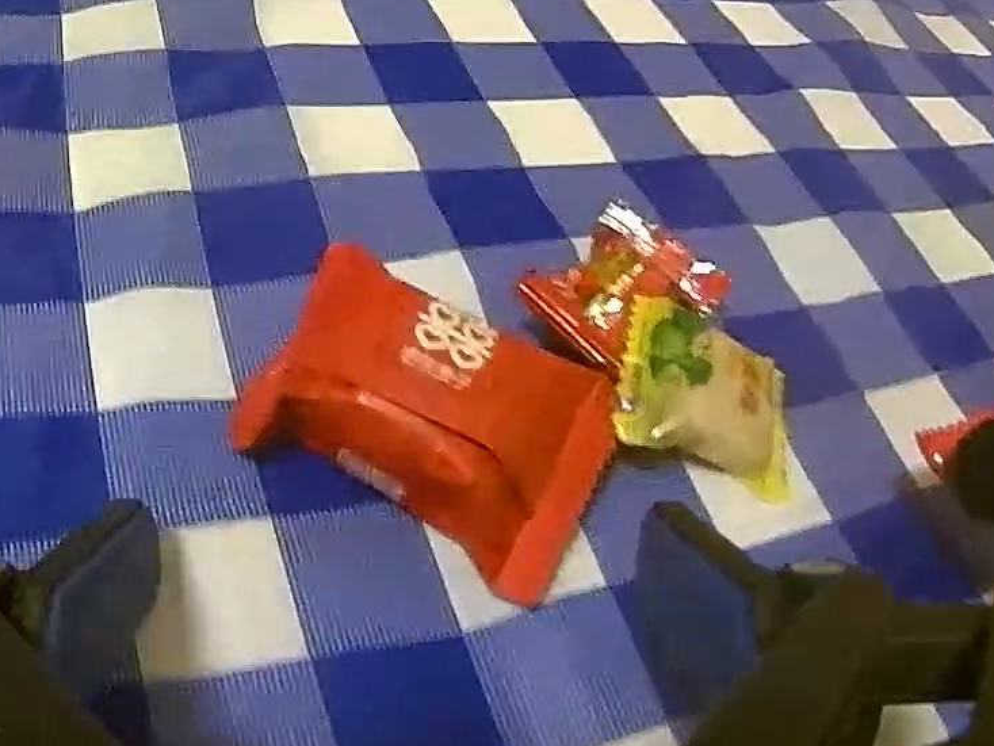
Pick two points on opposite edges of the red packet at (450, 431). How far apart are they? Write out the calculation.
True size ≈ 6.1 cm
Edges: (288, 340), (584, 506)
Size in the image = √((584 − 288)² + (506 − 340)²) = 339 px
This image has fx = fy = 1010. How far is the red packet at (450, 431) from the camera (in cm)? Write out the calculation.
Distance from the camera = focal length × true size ÷ size in the image = 1010 × 6.1 ÷ 339 = 18.2 cm
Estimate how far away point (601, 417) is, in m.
0.184
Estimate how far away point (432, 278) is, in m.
0.219
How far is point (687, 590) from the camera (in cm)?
12.1
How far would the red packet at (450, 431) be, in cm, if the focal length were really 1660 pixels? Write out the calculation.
Distance from the camera = focal length × true size ÷ size in the image = 1660 × 6.1 ÷ 339 = 29.9 cm
